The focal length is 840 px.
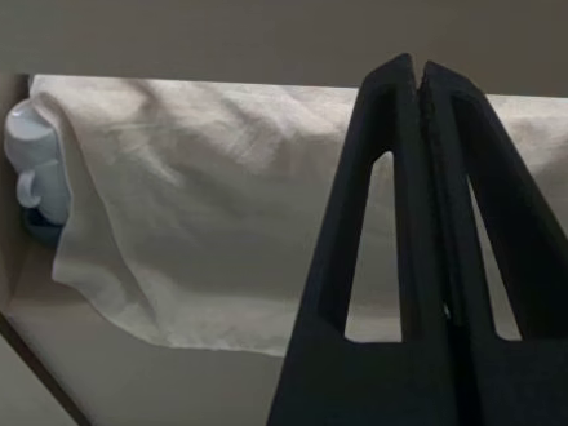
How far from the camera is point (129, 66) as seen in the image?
51.0cm

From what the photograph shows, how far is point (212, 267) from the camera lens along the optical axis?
0.87m

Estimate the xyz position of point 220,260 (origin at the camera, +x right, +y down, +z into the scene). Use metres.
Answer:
(-0.062, 0.046, 0.864)

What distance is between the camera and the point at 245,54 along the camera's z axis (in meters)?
0.49

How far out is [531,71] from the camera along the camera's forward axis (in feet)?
1.54

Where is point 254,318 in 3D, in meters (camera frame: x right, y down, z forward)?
(-0.027, 0.104, 0.868)

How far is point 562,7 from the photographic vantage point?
0.42m

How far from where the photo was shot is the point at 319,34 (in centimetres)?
46.3

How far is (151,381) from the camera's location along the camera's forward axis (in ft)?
3.27

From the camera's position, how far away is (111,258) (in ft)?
2.85

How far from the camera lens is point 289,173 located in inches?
31.37

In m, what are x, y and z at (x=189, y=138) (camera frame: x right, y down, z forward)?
(-0.087, -0.070, 0.797)
